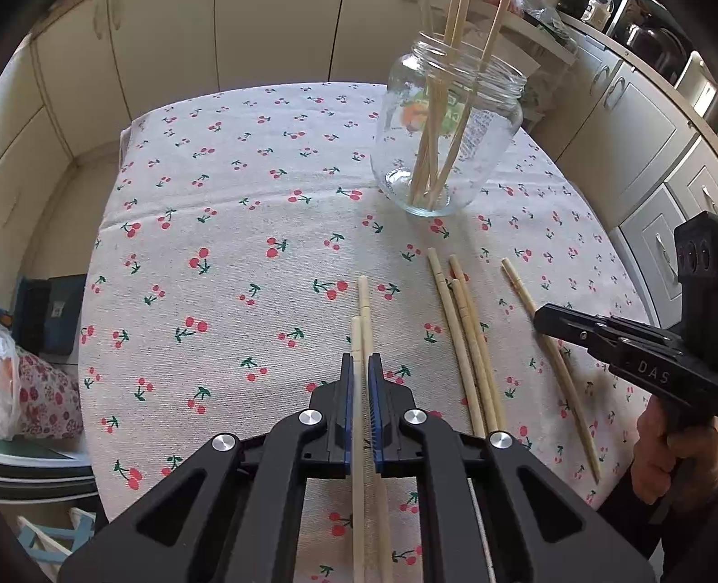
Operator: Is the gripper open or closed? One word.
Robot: Open
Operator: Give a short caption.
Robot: Gripper over sticks on a kitchen table
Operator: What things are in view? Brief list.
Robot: Glass jar, wooden sticks, patterned tablecloth, cabinets, grippers, a hand
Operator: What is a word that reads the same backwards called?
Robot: A palindrome
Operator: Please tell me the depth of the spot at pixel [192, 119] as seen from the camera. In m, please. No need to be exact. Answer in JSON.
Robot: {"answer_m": 0.20}
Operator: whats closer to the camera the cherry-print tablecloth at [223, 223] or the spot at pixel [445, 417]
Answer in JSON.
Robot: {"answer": "spot at pixel [445, 417]"}
